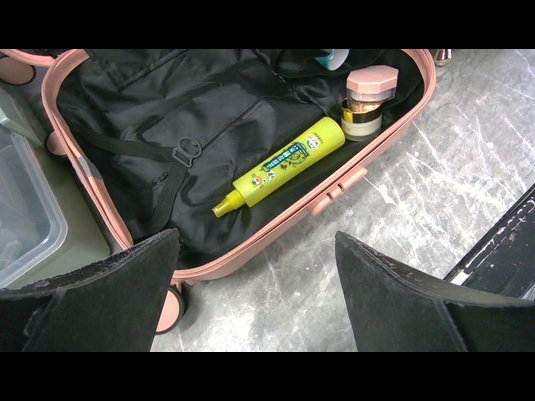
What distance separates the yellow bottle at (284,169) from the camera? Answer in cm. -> 37.0cm.
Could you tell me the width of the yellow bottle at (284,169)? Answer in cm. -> 4.2cm.
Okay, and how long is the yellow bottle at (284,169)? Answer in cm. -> 21.2cm.
